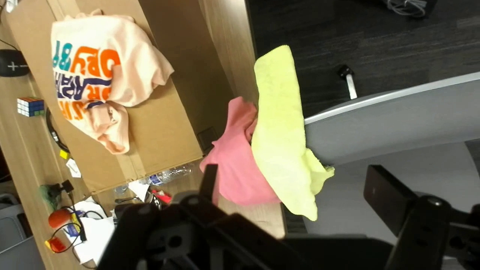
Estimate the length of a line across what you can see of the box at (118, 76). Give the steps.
Real span ≈ 43.6 cm
Endpoints: (45, 104), (212, 41)
Apparent span = √((212 - 45)² + (104 - 41)²) = 178 px
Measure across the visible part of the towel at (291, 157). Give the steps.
Real span ≈ 26.9 cm
Endpoints: (256, 60), (314, 220)
Apparent span = √((314 - 256)² + (220 - 60)²) = 170 px
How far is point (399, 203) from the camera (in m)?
0.13
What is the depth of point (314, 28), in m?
1.35
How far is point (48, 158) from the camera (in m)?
1.12
